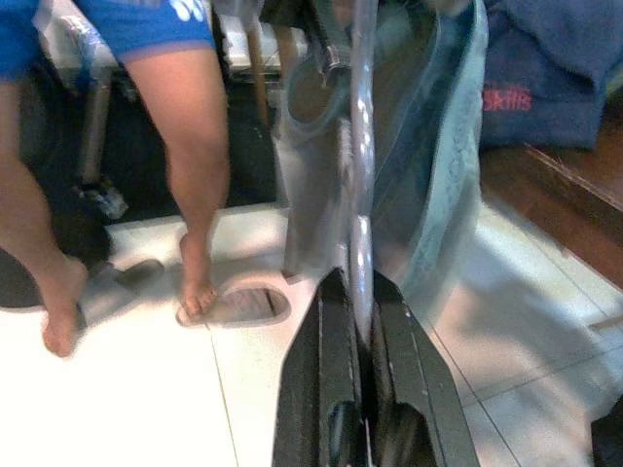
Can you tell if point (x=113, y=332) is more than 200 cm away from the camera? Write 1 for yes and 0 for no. 0
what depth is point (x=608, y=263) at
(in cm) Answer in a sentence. I'd estimate 36.1 cm.
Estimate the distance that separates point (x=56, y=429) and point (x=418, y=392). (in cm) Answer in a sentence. I'd say 92.7 cm.
